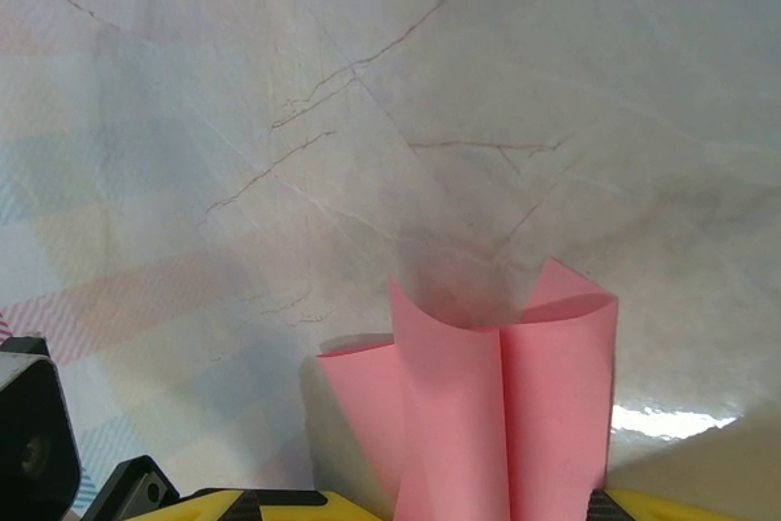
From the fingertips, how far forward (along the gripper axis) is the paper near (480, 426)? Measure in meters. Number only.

0.007

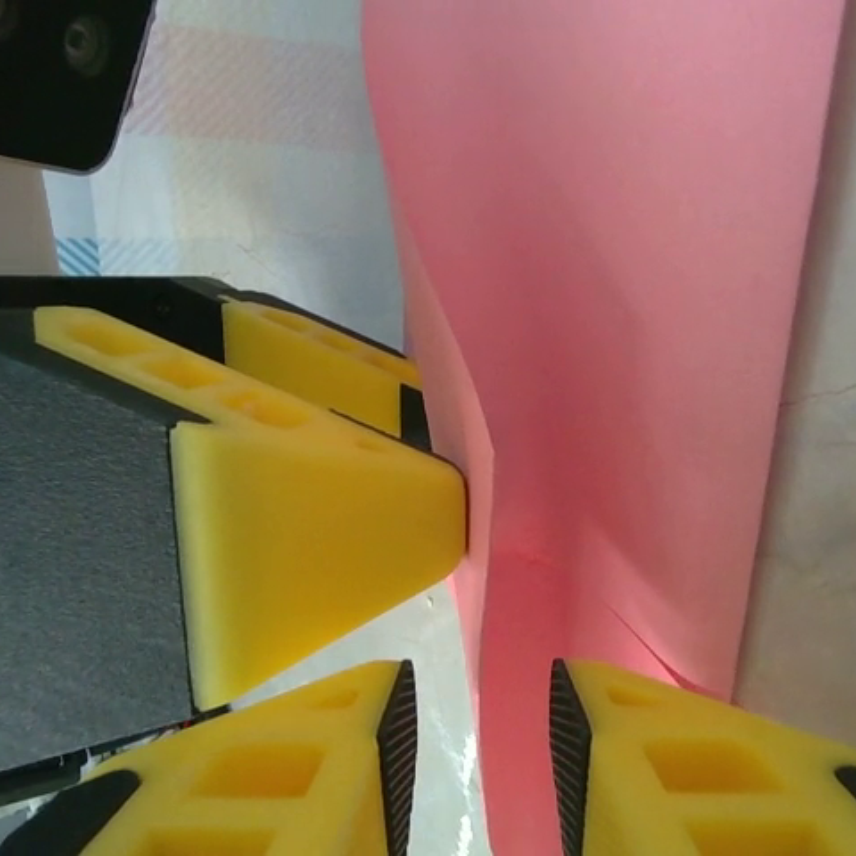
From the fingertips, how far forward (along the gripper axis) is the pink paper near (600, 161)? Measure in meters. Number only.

0.040

